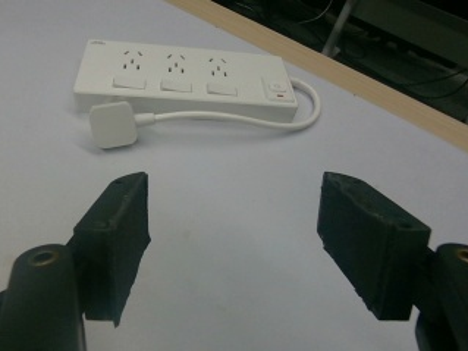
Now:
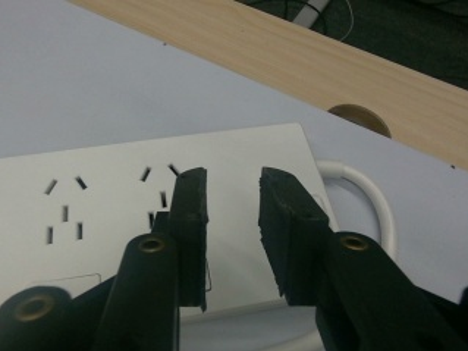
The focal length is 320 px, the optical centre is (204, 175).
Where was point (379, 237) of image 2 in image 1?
[313, 111]
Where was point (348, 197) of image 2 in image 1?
[301, 96]
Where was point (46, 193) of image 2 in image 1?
[167, 57]
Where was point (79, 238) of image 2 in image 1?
[182, 73]
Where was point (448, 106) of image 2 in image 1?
[364, 84]
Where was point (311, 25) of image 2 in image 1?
hidden
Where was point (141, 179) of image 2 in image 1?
[209, 61]
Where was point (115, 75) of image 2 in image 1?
[190, 34]
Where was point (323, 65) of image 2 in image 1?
[299, 56]
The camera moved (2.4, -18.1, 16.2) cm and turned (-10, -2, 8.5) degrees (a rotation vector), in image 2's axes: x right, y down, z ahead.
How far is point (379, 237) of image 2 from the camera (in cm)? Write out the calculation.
Same point in image 1: (313, 111)
Lens distortion: small
With the camera's turn undone = (313, 111) rotated by (10, 2, -8.5) degrees = (317, 31)
Disparity in y = 31 - 237 = -206 px
Pixels from centre = 31 - 175 = -144 px
Depth = (focal length * move down - pixels from centre * move ahead) / disparity = (320 * (-18.1) - (-144) * 16.2) / (-206) = (-5792 - (-2332.8)) / (-206) = -3459.2 / (-206) = 16.8 cm
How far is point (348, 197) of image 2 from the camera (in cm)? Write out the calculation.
Same point in image 1: (301, 96)
Lens distortion: small
With the camera's turn undone = (301, 96) rotated by (10, 2, -8.5) degrees = (302, 16)
Disparity in y = 16 - 197 = -181 px
Pixels from centre = 16 - 175 = -159 px
Depth = (focal length * move down - pixels from centre * move ahead) / disparity = (320 * (-18.1) - (-159) * 16.2) / (-181) = (-5792 - (-2575.8)) / (-181) = -3216.2 / (-181) = 17.8 cm
